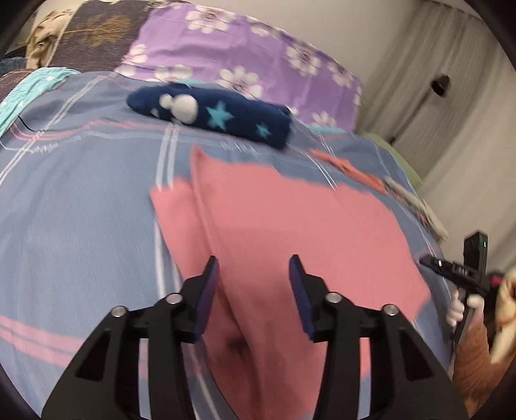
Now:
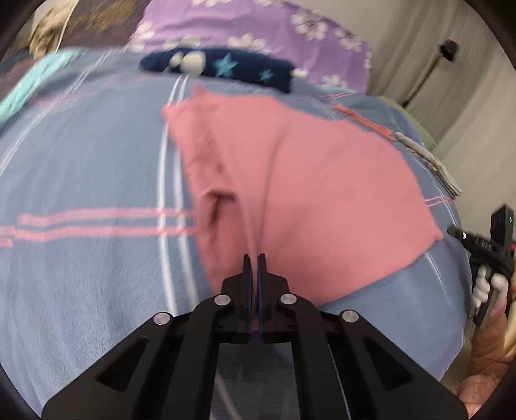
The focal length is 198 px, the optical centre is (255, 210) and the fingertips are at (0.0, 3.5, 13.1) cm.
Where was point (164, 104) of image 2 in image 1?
[153, 175]
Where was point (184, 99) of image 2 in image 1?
[177, 169]
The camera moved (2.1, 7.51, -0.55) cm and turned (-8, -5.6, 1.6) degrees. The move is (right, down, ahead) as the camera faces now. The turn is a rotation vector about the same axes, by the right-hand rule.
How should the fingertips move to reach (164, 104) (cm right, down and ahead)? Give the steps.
Match in image 1: (153, 175)
Lens distortion: too large to triangulate
Estimated depth: about 20.8 cm
Right of the camera: about -11.7 cm
Down from the camera: about -13.5 cm
Offset = (right, down, depth) - fingertips = (-11.7, -13.5, 20.8) - (0.0, 3.5, 13.1) = (-11.7, -17.0, 7.7) cm
Between the fingers? no
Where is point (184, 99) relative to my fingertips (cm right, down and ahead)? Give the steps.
Match in image 1: (177, 169)
Lens distortion: too large to triangulate
Estimated depth: about 23.0 cm
Right of the camera: about -9.8 cm
Down from the camera: about -15.3 cm
Offset = (right, down, depth) - fingertips = (-9.8, -15.3, 23.0) - (0.0, 3.5, 13.1) = (-9.8, -18.8, 9.9) cm
Between the fingers? no
